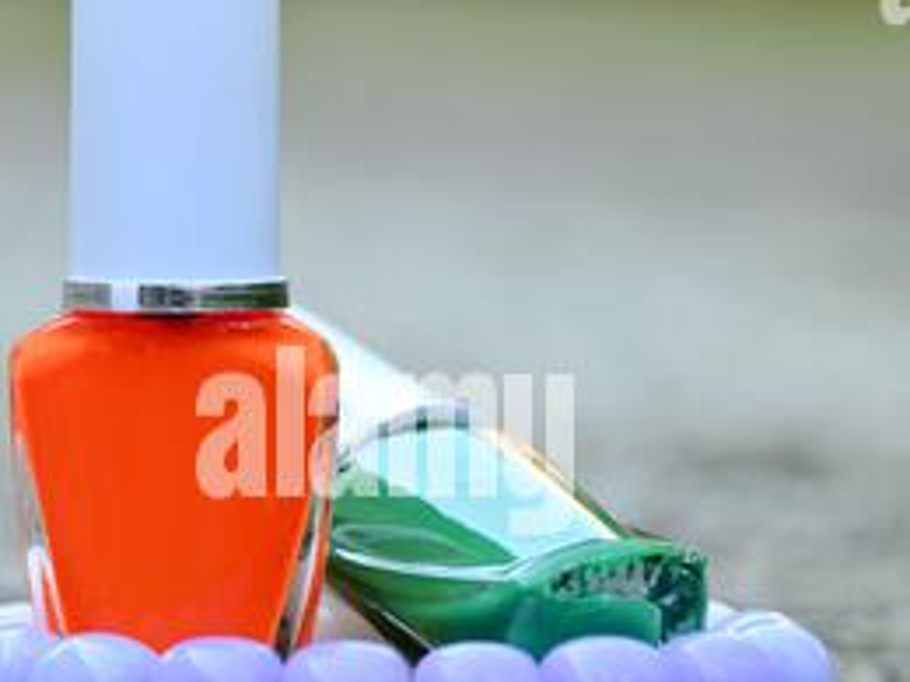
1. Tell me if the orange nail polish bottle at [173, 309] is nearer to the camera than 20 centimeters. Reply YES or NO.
NO
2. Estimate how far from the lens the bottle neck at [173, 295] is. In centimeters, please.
approximately 36.5 centimeters
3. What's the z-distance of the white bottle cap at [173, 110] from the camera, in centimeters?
approximately 36.6 centimeters
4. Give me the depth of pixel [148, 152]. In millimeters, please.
approximately 367 millimeters
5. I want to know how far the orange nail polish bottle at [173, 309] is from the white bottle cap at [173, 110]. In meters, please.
approximately 0.016 meters
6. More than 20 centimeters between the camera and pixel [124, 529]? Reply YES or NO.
YES
